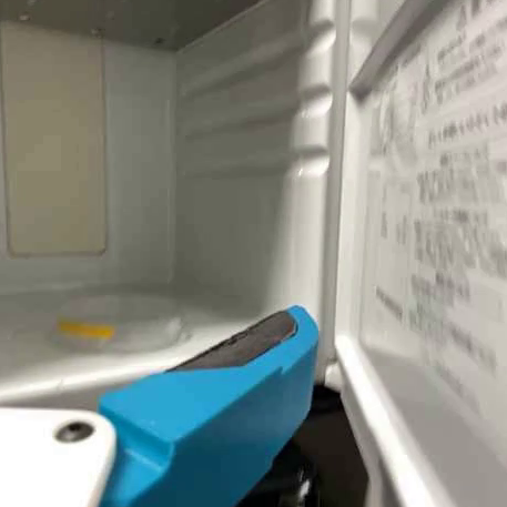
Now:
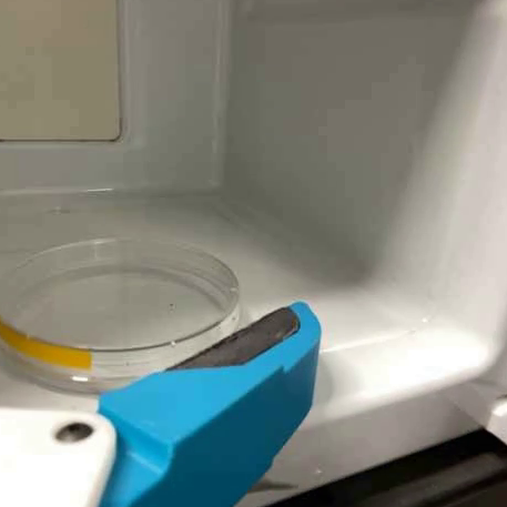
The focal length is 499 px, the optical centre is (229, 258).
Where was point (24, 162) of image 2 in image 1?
[43, 267]
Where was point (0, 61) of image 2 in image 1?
[33, 205]
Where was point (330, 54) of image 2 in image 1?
[229, 193]
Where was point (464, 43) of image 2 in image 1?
[283, 185]
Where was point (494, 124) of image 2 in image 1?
[298, 221]
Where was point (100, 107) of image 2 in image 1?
[93, 230]
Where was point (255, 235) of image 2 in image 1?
[196, 300]
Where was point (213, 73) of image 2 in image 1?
[165, 207]
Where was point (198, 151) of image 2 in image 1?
[157, 255]
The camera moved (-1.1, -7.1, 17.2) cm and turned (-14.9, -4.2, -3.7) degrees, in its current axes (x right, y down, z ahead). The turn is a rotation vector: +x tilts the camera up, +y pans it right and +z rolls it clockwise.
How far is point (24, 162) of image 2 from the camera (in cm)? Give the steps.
In image 1: (43, 267)
Lens distortion: small
Corrected for the turn = (43, 267) rotated by (14.9, 4.2, 3.7) degrees = (83, 125)
Disparity in x = 83 - 24 = 59 px
Pixels from centre = 83 - 229 = -146 px
Depth = (focal length · move right - pixels from centre · move ahead) / disparity = (499 · (-1.1) - (-146) · 17.2) / 59 = (-548.9 - (-2511.2)) / 59 = 1962.3 / 59 = 33.3 cm
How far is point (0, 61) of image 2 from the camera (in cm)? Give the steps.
In image 1: (33, 205)
Lens distortion: small
Corrected for the turn = (33, 205) rotated by (14.9, 4.2, 3.7) degrees = (71, 58)
Disparity in x = 71 - 0 = 71 px
Pixels from centre = 71 - 229 = -158 px
Depth = (focal length · move right - pixels from centre · move ahead) / disparity = (499 · (-1.1) - (-158) · 17.2) / 71 = (-548.9 - (-2717.6)) / 71 = 2168.7 / 71 = 30.5 cm
